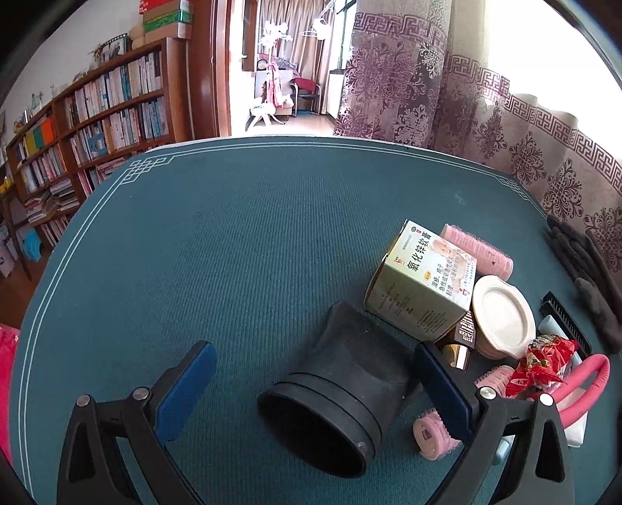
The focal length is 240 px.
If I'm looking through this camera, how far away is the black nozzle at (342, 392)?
7.0 centimeters
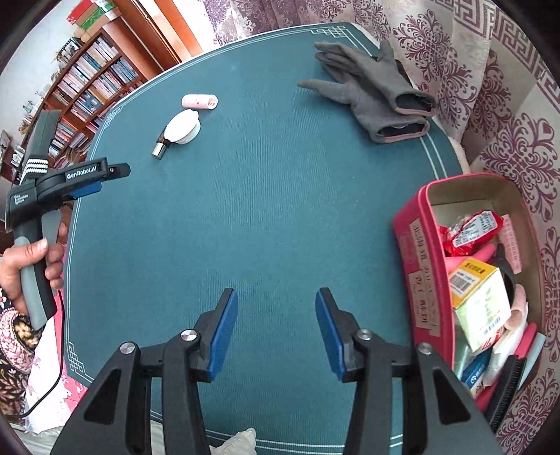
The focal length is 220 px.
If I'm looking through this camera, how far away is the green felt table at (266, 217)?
23.1 centimeters
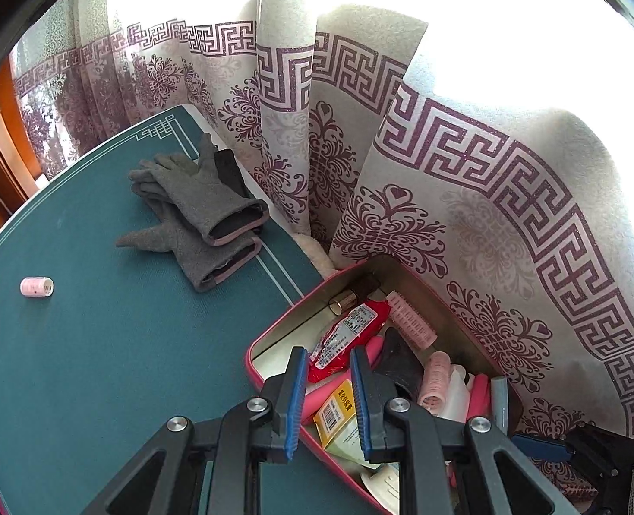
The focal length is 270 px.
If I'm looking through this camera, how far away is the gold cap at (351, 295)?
27.4 centimeters
